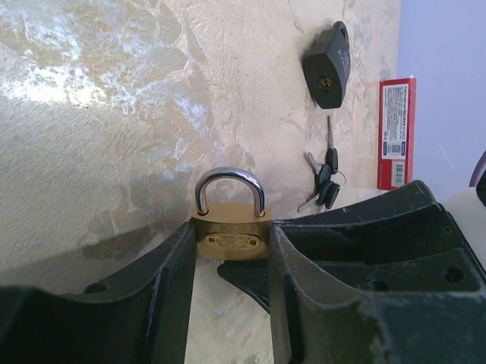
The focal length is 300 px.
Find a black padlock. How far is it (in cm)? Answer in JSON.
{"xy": [326, 62], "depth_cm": 24.4}
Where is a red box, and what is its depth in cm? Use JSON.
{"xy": [397, 92], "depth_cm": 46.4}
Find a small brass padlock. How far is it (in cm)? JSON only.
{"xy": [231, 229], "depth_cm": 13.6}
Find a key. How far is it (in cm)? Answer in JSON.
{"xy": [331, 155], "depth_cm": 31.9}
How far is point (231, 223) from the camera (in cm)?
13.4
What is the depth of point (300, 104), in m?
0.263
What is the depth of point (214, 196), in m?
0.184
